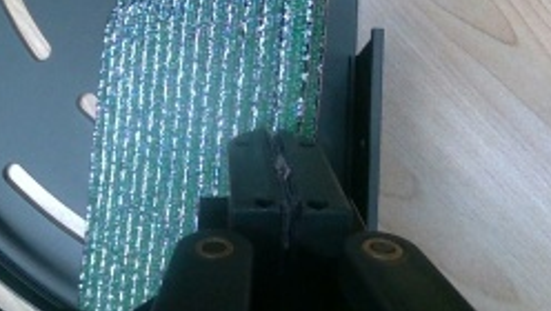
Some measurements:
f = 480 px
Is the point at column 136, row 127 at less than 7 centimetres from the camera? nope
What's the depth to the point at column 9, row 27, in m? ~0.179 metres
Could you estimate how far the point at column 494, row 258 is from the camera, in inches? ~7.2 inches
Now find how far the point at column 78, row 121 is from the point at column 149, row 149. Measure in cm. ~4.0 centimetres
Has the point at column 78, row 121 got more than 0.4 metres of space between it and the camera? nope
